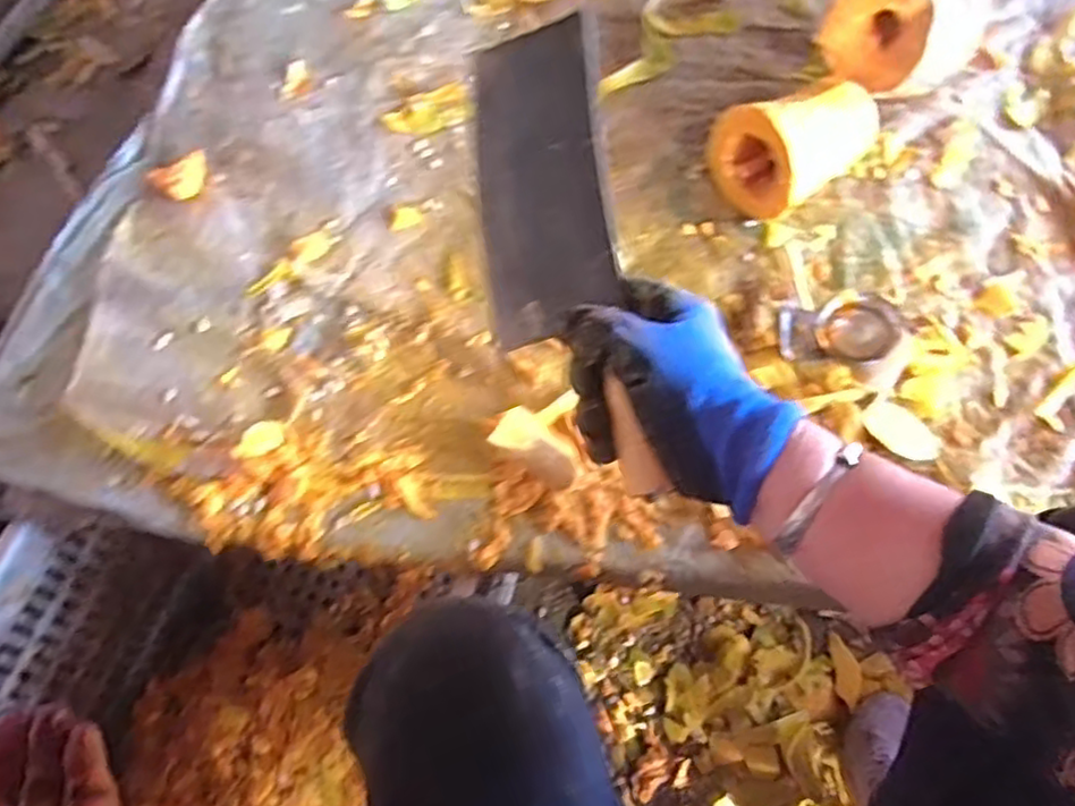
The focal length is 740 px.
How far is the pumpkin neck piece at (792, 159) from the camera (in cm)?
67.4
